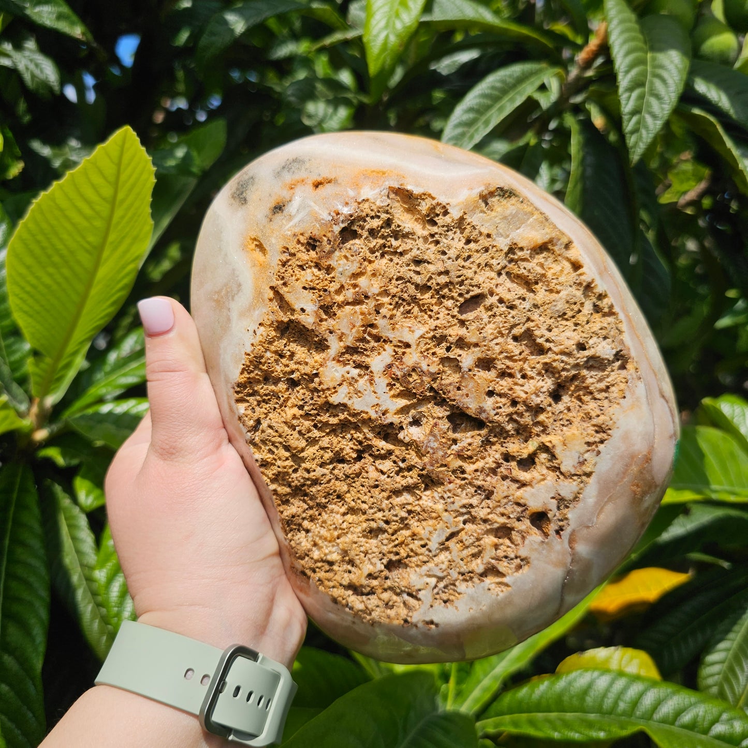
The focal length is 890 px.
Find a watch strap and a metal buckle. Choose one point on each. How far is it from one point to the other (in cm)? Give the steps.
Watch strap: at (203, 680), depth ≈ 28.7 cm
Metal buckle: at (216, 688), depth ≈ 28.5 cm
Gap in the image plane ≈ 0.5 cm
Depth gap = 28.7 - 28.5 = 0.2 cm
Distance = sqrt(gap in the image plane^2 + depth gap^2) = sqrt(0.5^2 + 0.2^2) = 0.5 cm
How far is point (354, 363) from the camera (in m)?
0.303
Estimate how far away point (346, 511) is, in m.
0.307
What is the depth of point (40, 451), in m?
0.381
